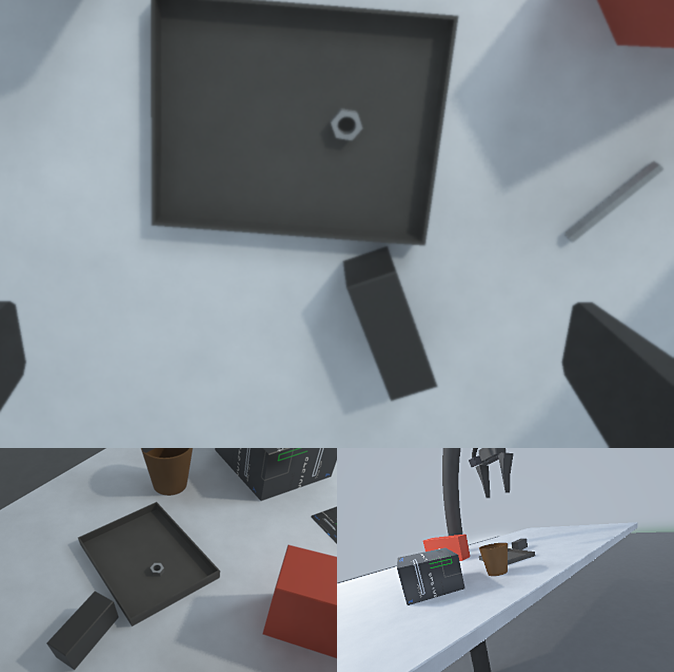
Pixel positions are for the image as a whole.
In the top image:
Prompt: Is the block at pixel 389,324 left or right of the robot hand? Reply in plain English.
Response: The block at pixel 389,324? right.

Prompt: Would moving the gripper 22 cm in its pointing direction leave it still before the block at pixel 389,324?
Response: No.

